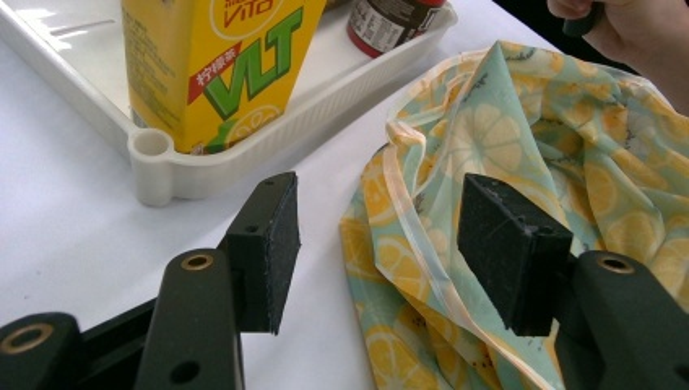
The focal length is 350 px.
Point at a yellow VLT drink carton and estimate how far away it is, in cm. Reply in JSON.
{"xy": [216, 51], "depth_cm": 12.5}
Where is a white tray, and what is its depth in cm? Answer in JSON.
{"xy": [64, 34], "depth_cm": 19.5}
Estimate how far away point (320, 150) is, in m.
0.23
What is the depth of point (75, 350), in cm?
5.4
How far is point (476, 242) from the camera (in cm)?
9.5
